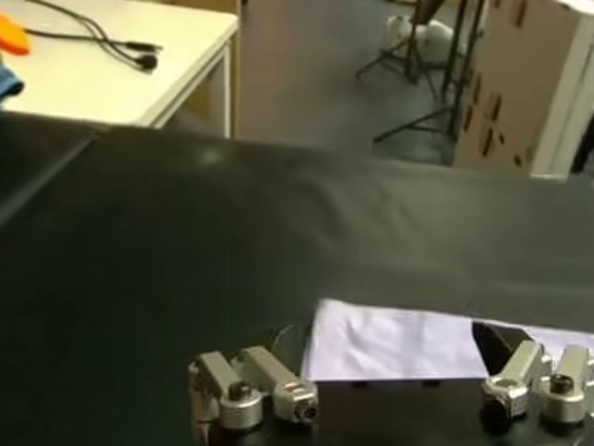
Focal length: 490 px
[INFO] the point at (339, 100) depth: 301 centimetres
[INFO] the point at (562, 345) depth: 32 centimetres
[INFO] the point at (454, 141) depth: 257 centimetres
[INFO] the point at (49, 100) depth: 62 centimetres
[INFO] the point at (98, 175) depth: 48 centimetres
